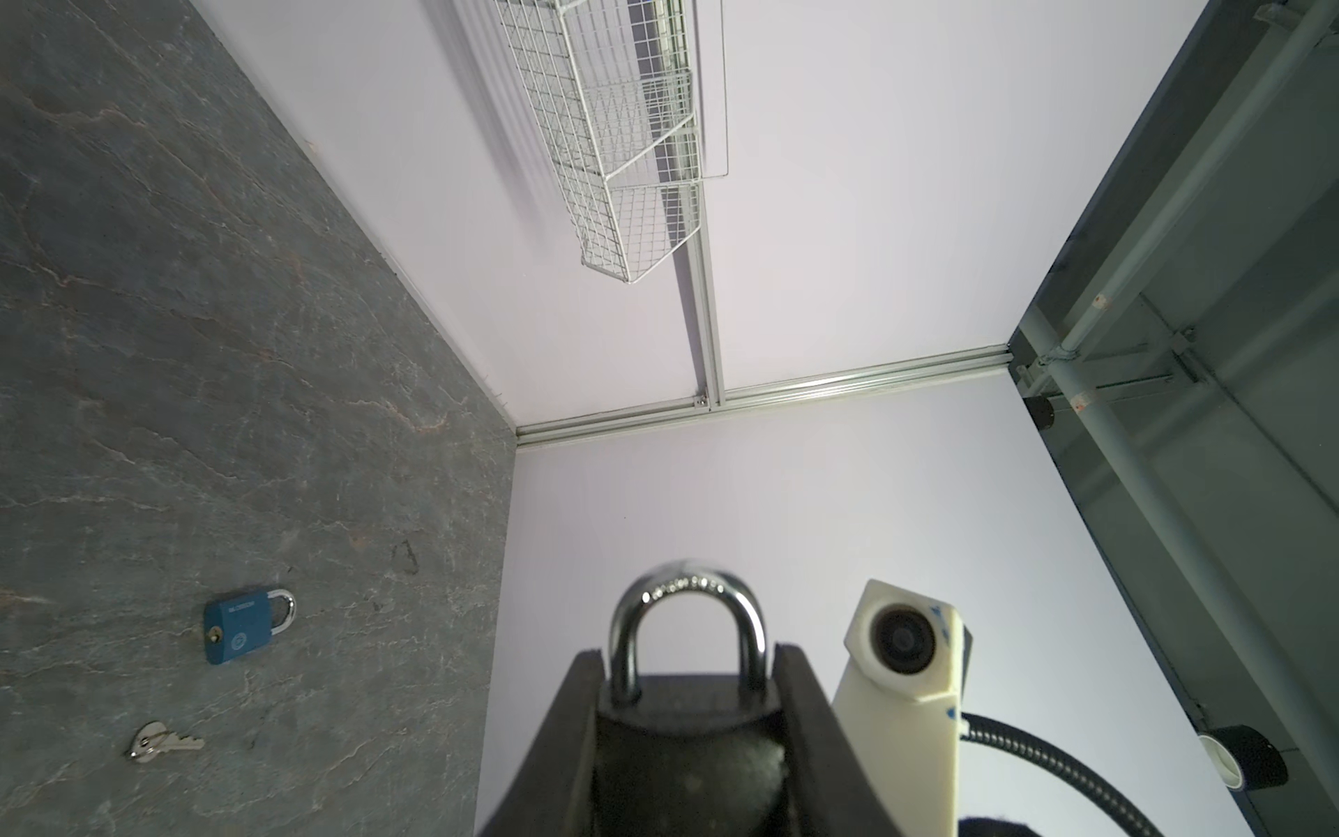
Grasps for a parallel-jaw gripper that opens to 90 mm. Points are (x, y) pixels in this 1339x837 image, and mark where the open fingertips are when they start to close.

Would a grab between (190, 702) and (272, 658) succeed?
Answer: No

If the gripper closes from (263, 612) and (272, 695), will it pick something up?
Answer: No

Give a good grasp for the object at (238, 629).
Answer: [[229, 582], [233, 672]]

